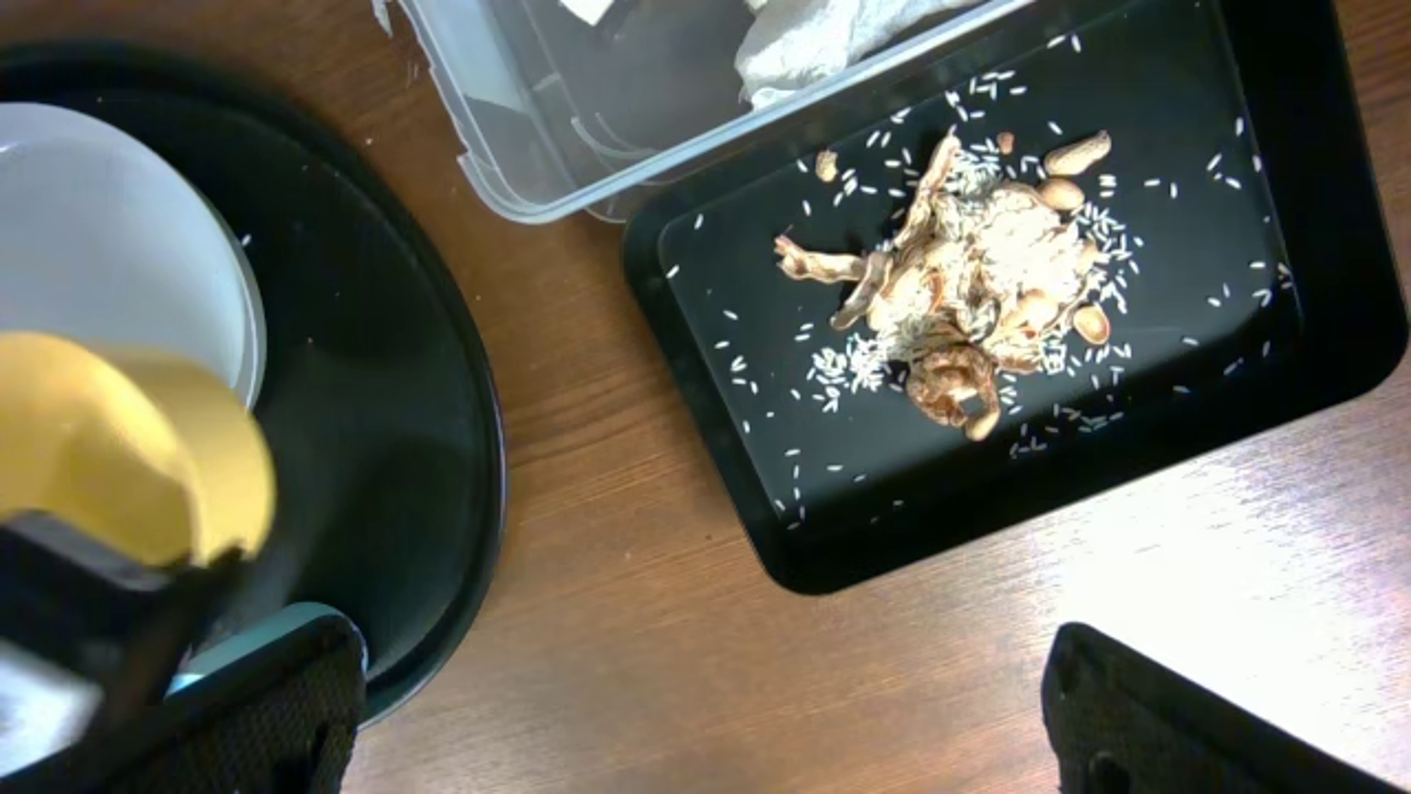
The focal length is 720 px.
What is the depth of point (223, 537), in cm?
25.1
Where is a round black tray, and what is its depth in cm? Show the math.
Pixel: (375, 409)
Edge pixels: (180, 61), (418, 688)
Size in pixels = sqrt((418 - 180)^2 + (688 - 61)^2) = 671 px
Physical size ≈ 31.8 cm
Distance from the camera = focal length * physical size / size in pixels = 720 * 31.8 / 671 = 34.1 cm
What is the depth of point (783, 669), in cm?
37.5
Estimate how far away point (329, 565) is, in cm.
37.7
